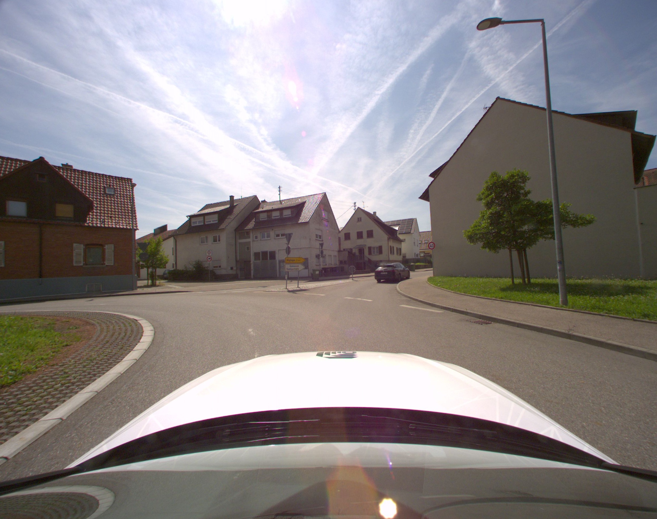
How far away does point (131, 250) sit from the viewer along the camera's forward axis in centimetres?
1884

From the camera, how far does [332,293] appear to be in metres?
13.0

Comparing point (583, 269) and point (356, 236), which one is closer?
point (583, 269)

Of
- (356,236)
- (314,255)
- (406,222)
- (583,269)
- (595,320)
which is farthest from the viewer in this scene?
(406,222)

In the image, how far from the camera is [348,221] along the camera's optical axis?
40879 mm

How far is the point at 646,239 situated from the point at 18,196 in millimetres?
34504

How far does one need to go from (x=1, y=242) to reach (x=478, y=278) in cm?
2830

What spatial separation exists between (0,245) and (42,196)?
3.60m

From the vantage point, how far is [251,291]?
15881mm

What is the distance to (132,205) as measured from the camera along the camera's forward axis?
67.7 ft

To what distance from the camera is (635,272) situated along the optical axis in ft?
38.4

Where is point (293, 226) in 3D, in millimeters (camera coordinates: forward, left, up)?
(28835, 4608, 3605)

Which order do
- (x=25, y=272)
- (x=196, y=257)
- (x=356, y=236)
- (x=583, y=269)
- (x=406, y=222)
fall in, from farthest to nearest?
(x=406, y=222) → (x=356, y=236) → (x=196, y=257) → (x=25, y=272) → (x=583, y=269)

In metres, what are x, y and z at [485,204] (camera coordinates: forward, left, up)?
(11.00, -6.83, 2.35)

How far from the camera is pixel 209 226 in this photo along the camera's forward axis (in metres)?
31.5

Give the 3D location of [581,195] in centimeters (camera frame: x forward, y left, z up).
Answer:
(1310, -1322, 328)

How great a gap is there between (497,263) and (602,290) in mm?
8590

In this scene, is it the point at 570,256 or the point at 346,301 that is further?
the point at 570,256

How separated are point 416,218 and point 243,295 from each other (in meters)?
44.8

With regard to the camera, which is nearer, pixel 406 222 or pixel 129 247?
pixel 129 247

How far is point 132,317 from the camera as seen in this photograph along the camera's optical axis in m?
7.09

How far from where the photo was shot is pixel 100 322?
6.28 meters

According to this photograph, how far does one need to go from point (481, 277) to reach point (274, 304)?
41.6ft
